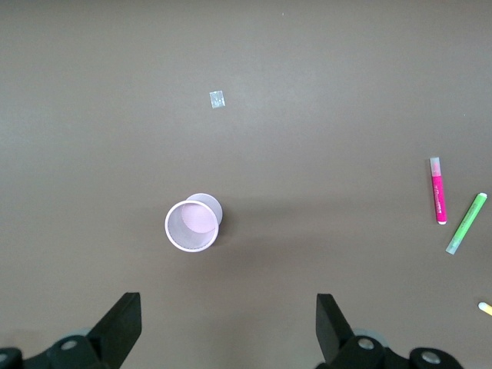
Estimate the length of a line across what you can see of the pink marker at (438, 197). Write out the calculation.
Real span ≈ 13.0 cm
Edge pixels: (434, 158), (442, 223)
Span in the image = sqrt((442 - 434)^2 + (223 - 158)^2) = 65 px
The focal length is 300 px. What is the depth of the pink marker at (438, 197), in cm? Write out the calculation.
Depth = focal length * real span / span in the image = 300 * 13.0 / 65 = 60.0 cm
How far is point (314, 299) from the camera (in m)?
0.62
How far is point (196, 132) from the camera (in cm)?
57.1
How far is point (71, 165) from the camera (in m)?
0.59
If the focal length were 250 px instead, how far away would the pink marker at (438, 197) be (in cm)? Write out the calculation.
Depth = focal length * real span / span in the image = 250 * 13.0 / 65 = 50.0 cm
